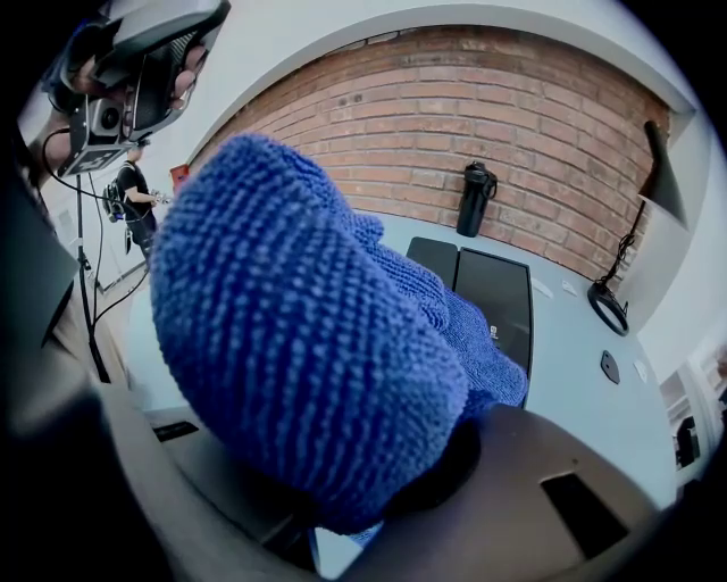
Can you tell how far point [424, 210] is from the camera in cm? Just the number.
56.6
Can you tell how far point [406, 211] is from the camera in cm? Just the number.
60.6
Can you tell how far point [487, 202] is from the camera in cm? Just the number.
40.0
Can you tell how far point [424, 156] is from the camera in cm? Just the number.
46.2
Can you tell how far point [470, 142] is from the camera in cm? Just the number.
36.6
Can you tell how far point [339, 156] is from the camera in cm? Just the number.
61.3
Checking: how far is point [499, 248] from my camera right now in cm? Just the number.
42.8
